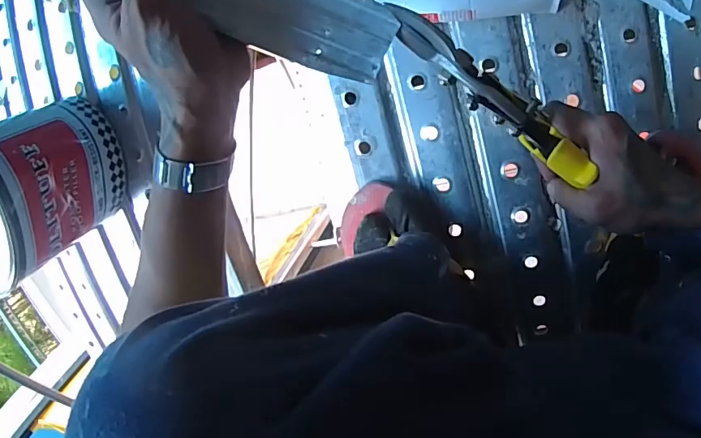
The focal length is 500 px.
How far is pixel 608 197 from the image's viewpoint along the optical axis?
28.2cm

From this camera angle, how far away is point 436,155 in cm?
47.3

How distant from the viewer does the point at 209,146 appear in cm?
27.2

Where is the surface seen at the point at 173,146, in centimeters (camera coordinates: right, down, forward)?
(-9.9, -3.6, 26.0)

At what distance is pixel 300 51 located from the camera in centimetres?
26.7

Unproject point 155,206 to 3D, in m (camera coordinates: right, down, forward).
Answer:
(-0.114, -0.003, 0.274)

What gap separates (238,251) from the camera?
60.4 centimetres

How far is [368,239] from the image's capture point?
19.34 inches

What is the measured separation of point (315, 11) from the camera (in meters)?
0.258

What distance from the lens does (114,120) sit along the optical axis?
0.547 meters

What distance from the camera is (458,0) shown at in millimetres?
377
